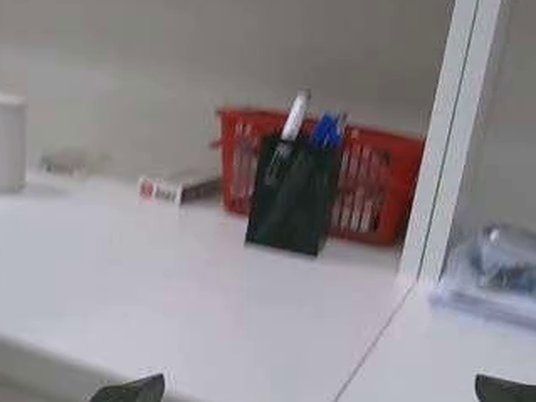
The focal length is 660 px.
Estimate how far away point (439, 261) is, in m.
0.614
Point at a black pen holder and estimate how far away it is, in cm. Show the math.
Location: (294, 189)
Edges: (282, 247), (304, 137)
Size in pixels = sqrt((304 - 282)**2 + (247 - 137)**2) = 112 px
True size ~ 10.7 cm
Depth = focal length * true size / size in pixels = 660 * 10.7 / 112 = 63.1 cm
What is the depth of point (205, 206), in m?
0.779
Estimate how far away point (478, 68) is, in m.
0.576
